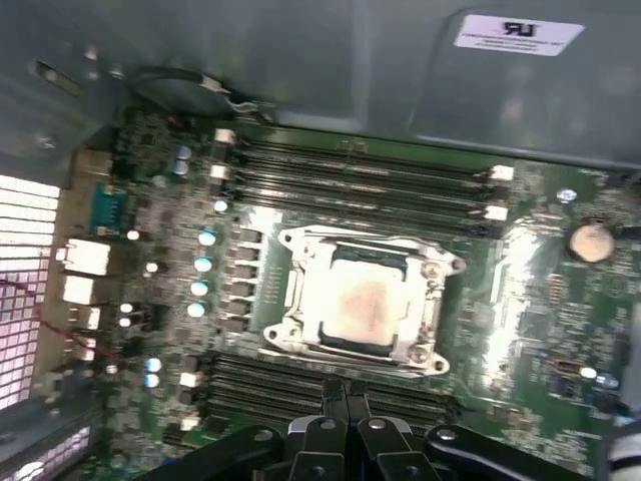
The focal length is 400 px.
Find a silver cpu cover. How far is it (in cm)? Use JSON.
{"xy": [364, 303], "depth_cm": 21.5}
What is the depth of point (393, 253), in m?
0.217
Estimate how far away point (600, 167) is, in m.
0.209
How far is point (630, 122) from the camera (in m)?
0.154
